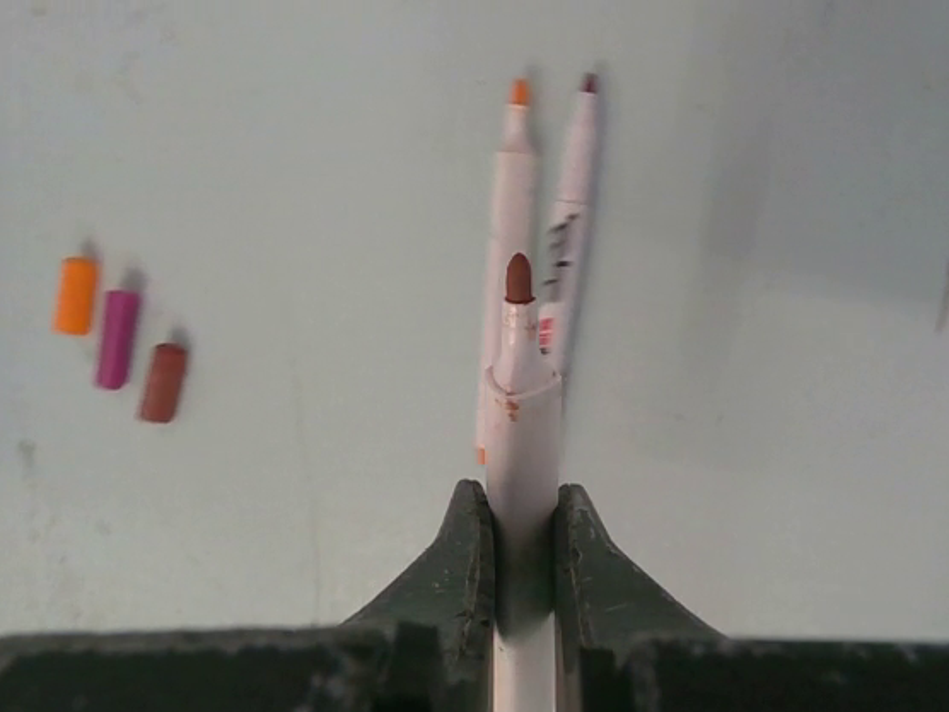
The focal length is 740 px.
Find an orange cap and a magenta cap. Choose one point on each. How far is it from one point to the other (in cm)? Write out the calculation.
Orange cap: pixel (81, 268), depth ≈ 29.1 cm
Magenta cap: pixel (120, 299), depth ≈ 28.1 cm
Difference across the image ≈ 2.5 cm
Depth difference = 29.1 - 28.1 = 1.0 cm
Total distance = sqrt(difference across the image^2 + depth difference^2) = sqrt(2.5^2 + 1.0^2) = 2.7 cm
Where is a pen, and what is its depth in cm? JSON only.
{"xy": [523, 383], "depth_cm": 11.1}
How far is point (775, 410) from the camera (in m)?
0.197
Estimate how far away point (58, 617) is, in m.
0.348
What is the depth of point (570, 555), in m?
0.106
